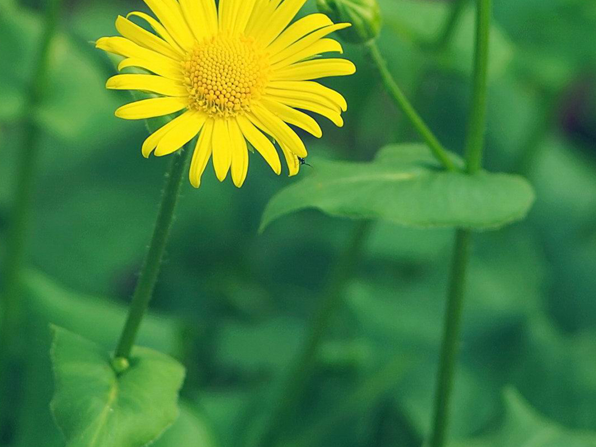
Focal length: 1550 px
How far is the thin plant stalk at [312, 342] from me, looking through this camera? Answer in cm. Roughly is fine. 40 cm
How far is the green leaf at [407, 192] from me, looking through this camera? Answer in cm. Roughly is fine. 31 cm
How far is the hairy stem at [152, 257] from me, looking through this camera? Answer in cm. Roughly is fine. 30 cm
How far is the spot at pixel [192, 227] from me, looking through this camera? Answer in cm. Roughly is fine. 51 cm
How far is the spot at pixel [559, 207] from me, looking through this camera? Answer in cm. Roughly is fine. 53 cm
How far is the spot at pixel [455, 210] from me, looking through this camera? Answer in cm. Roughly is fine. 30 cm
